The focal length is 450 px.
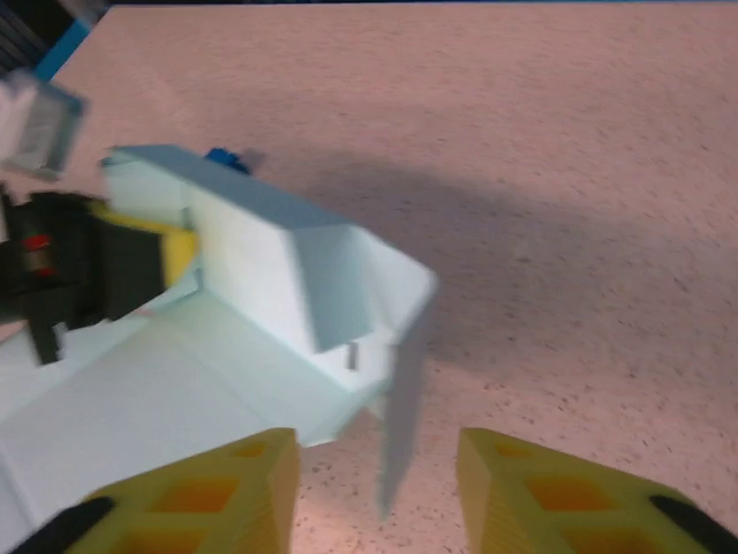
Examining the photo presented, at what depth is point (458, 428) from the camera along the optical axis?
0.292 metres

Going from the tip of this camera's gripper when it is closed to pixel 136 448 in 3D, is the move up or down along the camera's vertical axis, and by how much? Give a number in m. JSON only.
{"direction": "down", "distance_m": 0.052}

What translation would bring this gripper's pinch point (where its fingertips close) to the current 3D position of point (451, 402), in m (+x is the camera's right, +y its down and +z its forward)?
(0.052, 0.046, 0.207)

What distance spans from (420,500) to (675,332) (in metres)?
0.191

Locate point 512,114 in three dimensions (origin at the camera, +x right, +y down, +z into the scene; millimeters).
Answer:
(124, -145, 392)

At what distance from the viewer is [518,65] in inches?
16.36

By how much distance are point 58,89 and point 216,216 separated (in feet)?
0.305

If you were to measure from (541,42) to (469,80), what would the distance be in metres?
0.075

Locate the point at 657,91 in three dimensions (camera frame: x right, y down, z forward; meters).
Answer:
(0.233, -0.154, 0.362)

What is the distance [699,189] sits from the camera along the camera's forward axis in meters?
0.317

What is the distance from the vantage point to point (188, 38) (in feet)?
1.956

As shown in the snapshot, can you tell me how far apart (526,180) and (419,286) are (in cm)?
23.6

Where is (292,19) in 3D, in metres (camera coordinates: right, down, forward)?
(-0.096, -0.322, 0.549)

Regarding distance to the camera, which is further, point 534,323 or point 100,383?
point 534,323

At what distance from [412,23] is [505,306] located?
0.342 metres

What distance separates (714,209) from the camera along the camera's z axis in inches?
12.14

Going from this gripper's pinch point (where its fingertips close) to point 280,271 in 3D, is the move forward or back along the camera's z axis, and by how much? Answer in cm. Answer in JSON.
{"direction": "forward", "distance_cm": 14.8}

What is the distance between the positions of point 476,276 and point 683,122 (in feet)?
0.658

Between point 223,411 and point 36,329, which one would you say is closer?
point 36,329

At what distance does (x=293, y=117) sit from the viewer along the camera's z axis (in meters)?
0.468

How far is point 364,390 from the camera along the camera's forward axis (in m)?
0.229

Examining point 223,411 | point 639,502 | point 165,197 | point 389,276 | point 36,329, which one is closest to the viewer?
point 639,502

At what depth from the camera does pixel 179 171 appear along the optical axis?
0.216 m

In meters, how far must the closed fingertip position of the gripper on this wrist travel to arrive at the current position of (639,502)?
0.048

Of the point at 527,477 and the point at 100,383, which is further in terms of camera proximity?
the point at 100,383

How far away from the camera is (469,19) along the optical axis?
0.461m

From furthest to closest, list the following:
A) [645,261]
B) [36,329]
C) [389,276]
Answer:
1. [645,261]
2. [36,329]
3. [389,276]
